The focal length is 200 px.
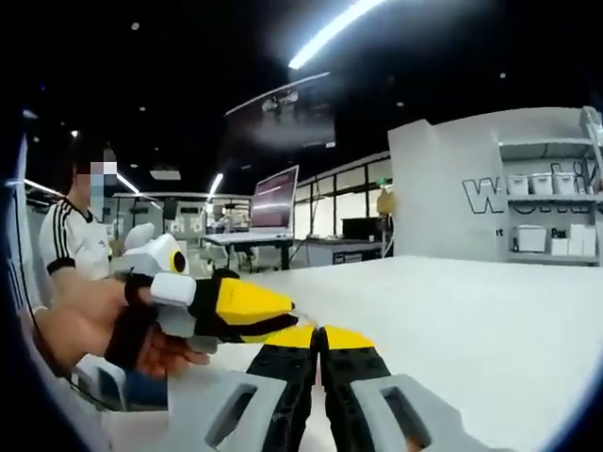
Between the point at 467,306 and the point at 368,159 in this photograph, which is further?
the point at 368,159

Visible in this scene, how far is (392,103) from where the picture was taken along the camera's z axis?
7.443 feet

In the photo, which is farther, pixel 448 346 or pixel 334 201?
pixel 334 201

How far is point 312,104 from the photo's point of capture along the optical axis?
2.044ft

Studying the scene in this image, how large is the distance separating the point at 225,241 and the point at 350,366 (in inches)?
20.70

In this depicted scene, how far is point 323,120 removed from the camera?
0.611 m

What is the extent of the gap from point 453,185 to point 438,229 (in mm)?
671

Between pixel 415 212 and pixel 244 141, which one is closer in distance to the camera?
pixel 244 141

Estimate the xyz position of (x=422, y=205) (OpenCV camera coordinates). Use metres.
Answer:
(1.574, -0.425, 2.563)

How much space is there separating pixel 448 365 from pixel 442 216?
9.121 ft

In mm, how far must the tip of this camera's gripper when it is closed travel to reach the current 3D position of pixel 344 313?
230

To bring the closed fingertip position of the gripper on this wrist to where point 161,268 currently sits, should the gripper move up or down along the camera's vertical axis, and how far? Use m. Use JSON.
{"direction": "up", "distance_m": 0.027}

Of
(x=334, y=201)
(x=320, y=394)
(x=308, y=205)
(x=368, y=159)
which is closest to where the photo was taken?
(x=320, y=394)

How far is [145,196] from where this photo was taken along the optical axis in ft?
13.589

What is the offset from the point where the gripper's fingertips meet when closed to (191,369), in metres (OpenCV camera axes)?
(-0.141, 0.087, 0.017)

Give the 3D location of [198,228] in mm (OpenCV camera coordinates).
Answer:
(-3365, -196, 5095)

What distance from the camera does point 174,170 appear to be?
406.2 cm

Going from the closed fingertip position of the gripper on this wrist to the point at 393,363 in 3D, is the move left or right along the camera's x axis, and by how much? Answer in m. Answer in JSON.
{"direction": "right", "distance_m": 0.077}

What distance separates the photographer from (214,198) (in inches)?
211.08

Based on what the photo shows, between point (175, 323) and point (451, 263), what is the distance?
3.368 feet

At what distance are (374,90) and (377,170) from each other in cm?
197.5

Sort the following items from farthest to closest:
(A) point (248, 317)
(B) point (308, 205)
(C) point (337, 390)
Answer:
(B) point (308, 205)
(A) point (248, 317)
(C) point (337, 390)

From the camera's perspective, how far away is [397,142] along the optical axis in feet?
9.121

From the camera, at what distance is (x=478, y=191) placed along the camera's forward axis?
1.916 m

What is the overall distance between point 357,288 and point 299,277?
8.46 inches

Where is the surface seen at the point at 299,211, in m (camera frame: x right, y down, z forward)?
(-0.435, -0.697, 5.831)

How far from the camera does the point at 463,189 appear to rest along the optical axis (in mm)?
2093
